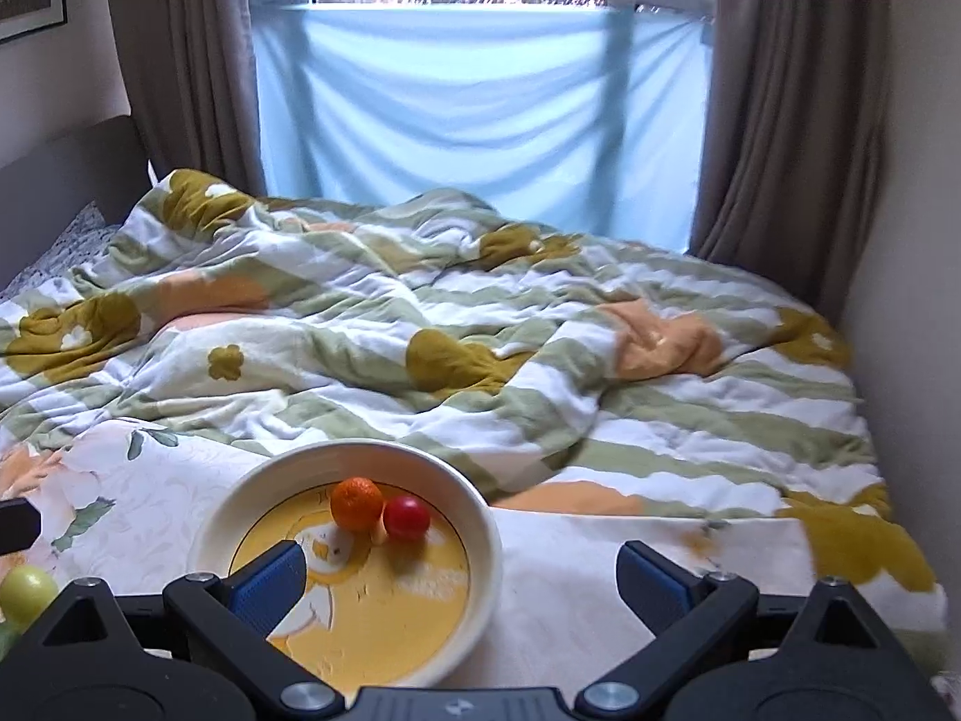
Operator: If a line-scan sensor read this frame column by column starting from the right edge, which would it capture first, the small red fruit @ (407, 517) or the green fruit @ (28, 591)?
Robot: the small red fruit
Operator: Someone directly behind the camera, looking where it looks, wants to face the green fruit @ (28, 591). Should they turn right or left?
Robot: left
